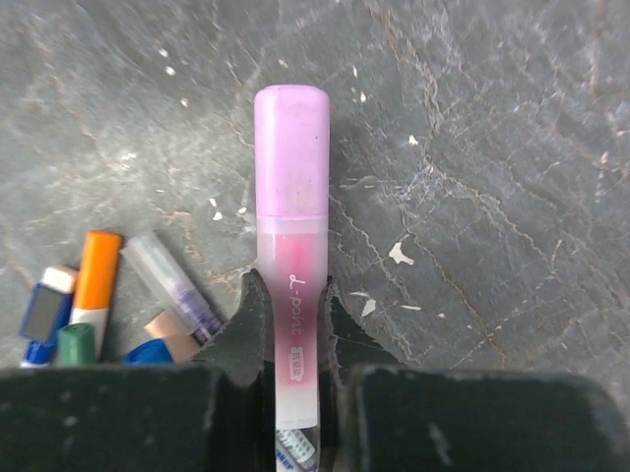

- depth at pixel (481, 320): 178 millimetres
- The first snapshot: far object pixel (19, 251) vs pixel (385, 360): Pixel (19, 251)
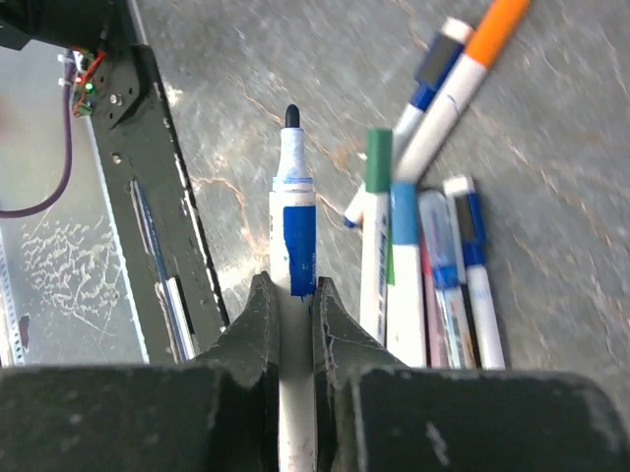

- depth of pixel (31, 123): 536 millimetres
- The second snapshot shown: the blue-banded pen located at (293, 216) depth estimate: 125 millimetres
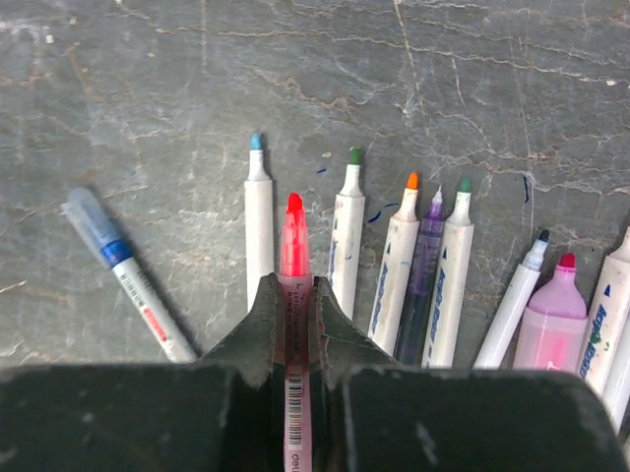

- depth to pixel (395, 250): 183 millimetres
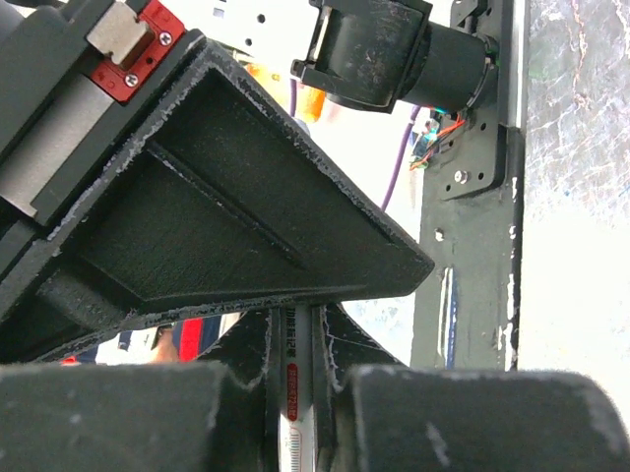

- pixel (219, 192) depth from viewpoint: 96 millimetres
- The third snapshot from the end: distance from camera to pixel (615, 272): 166 millimetres
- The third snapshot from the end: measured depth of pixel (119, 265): 407 millimetres
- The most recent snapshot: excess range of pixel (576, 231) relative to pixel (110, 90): 170 millimetres
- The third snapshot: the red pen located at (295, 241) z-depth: 137 millimetres
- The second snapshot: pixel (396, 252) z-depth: 206 millimetres
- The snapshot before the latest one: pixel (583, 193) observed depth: 175 millimetres
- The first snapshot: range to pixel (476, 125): 172 millimetres
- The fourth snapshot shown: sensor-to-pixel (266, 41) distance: 291 millimetres
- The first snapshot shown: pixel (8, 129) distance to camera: 168 millimetres
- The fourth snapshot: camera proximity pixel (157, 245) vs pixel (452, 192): Pixel (157, 245)
